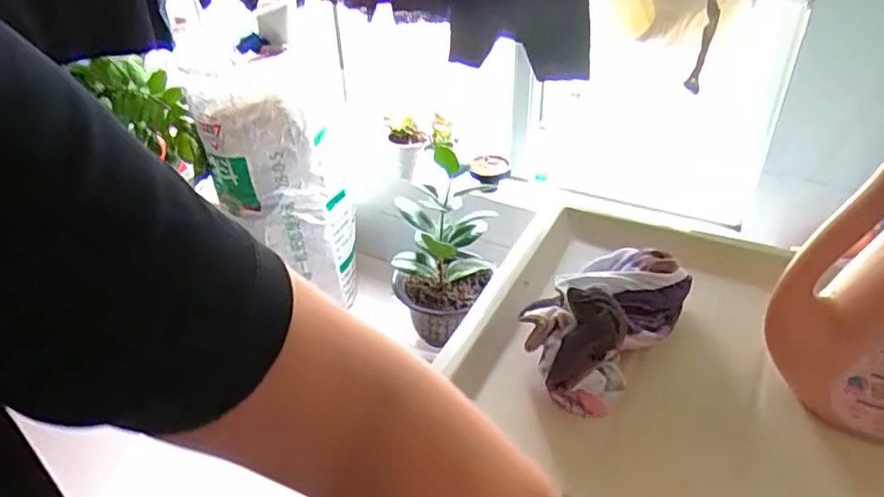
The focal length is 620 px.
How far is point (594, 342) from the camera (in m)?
0.49
